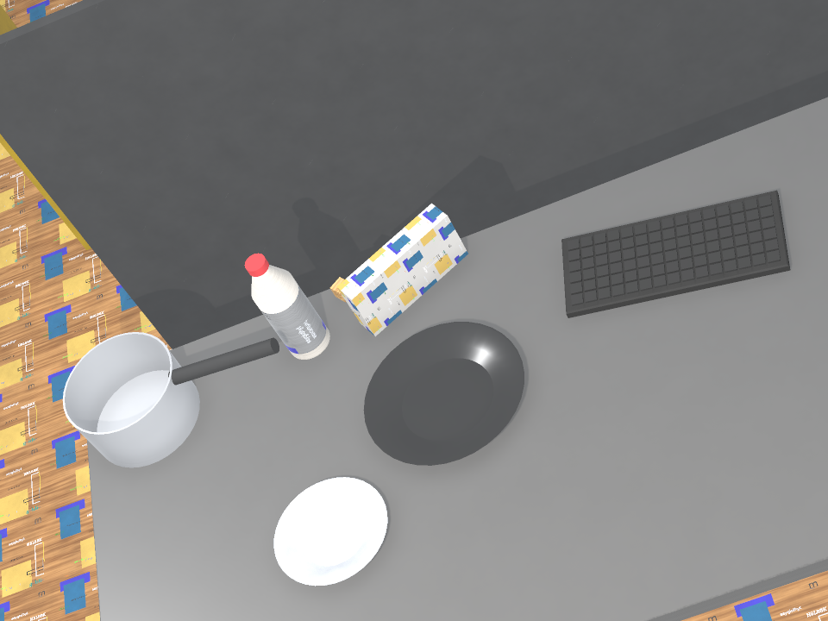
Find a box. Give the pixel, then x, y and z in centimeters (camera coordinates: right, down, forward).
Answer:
(403,269), at (-1.5, -5.7, 256.5)

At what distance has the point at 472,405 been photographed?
246.8 centimetres

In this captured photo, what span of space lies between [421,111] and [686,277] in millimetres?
668

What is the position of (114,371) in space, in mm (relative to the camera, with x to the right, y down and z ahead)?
(-434, 88, 2690)

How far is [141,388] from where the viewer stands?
2696mm

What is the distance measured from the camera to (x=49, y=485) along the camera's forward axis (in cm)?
369.8

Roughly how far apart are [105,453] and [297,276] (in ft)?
2.235

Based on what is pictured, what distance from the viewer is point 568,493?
7.677 ft

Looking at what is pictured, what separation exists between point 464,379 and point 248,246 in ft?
2.409

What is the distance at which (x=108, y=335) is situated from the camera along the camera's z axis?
12.740 feet

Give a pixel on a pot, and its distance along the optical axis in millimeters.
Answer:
[134, 389], 2700 millimeters

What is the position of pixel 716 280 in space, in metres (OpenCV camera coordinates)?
(0.397, -0.039, 2.435)

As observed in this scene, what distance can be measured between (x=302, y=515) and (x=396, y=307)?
1.094 feet

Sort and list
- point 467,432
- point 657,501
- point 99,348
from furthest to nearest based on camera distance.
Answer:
point 99,348, point 467,432, point 657,501

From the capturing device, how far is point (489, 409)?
8.052 feet

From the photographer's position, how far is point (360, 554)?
2386 mm

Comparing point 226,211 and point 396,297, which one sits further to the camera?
point 226,211

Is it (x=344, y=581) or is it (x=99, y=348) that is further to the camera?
(x=99, y=348)

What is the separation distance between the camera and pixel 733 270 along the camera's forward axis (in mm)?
2432
